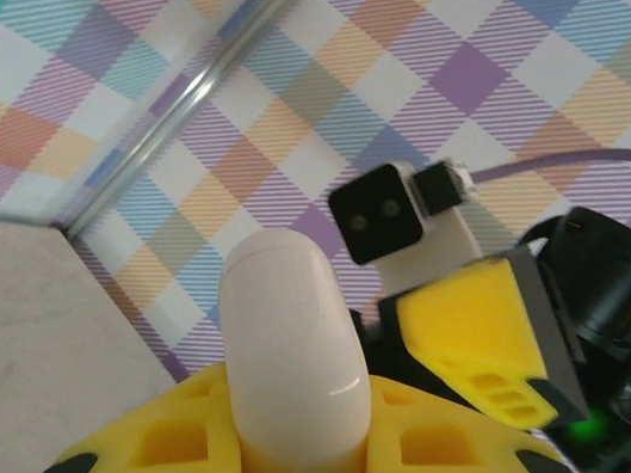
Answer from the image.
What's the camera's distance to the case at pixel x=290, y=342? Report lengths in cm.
6.6 cm.
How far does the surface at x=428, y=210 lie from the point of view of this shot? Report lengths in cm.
21.5 cm.
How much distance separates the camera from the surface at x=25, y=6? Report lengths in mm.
511 mm.
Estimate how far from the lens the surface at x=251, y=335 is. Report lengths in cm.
6.8 cm.
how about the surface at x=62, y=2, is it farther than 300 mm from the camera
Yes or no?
Yes.
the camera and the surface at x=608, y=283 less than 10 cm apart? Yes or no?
No.
